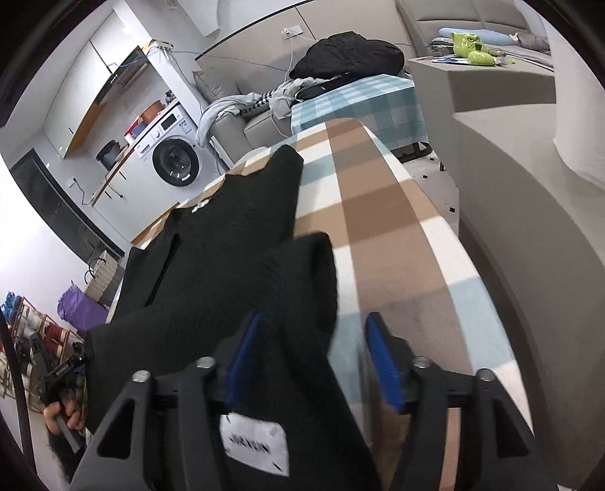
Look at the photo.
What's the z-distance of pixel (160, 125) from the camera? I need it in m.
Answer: 1.716 m
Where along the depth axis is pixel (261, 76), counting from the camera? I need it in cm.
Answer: 180.5 cm
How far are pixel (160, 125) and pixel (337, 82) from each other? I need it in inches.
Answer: 71.3 in
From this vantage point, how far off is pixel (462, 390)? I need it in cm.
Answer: 6.5 cm
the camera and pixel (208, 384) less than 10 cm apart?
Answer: yes
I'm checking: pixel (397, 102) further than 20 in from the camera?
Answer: yes
